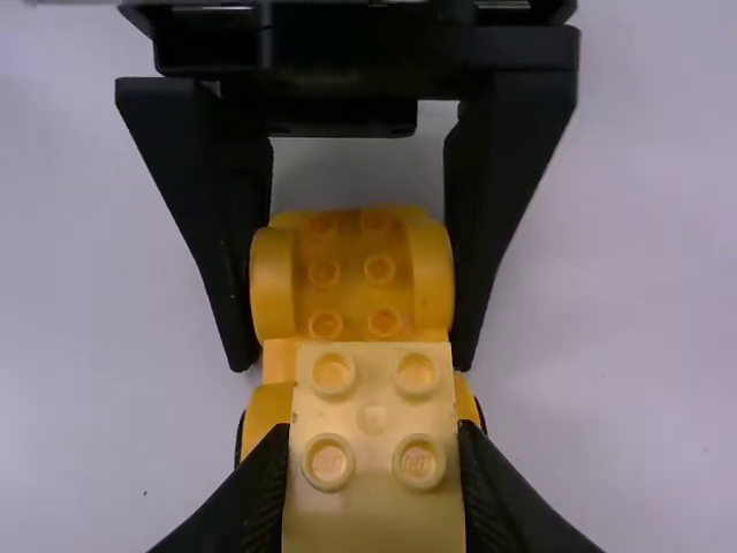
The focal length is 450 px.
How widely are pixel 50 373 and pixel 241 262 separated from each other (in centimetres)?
7.9

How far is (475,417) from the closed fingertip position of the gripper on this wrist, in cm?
2.7

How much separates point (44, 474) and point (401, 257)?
12.0 centimetres

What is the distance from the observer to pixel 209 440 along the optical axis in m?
0.132

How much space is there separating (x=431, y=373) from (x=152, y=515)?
0.091 meters

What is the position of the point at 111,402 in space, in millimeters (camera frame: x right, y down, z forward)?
(-79, 37, 137)

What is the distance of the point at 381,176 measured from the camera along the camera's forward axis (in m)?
0.176

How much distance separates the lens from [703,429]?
0.432 feet

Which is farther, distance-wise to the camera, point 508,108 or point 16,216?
point 16,216

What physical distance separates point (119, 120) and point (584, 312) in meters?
0.200

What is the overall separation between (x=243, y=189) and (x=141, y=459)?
83 mm

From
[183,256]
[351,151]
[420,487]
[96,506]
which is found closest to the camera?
[420,487]

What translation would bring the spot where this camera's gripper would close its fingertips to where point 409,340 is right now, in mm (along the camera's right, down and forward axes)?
(10, -19, 27)

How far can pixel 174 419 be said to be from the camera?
135mm

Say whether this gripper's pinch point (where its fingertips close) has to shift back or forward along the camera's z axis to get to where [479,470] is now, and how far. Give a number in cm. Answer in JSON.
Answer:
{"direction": "back", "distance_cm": 2.1}

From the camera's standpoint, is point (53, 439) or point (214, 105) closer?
point (214, 105)

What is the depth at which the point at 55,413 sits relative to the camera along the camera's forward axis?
13.6 cm

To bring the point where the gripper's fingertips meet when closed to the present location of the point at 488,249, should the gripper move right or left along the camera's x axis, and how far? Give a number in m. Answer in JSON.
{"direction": "right", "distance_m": 0.028}

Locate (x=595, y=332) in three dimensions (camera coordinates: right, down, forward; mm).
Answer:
(73, 16, 146)

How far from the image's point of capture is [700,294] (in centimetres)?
15.1

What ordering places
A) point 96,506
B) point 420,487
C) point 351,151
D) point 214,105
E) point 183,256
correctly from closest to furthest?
point 420,487
point 214,105
point 96,506
point 183,256
point 351,151

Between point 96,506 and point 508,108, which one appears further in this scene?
point 96,506

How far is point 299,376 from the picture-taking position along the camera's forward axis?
92 millimetres

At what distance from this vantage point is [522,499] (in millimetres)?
62

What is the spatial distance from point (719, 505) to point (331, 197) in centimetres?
15.2

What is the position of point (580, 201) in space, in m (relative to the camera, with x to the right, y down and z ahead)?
(0.079, -0.030, 0.169)

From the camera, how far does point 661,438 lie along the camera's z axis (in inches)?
5.15
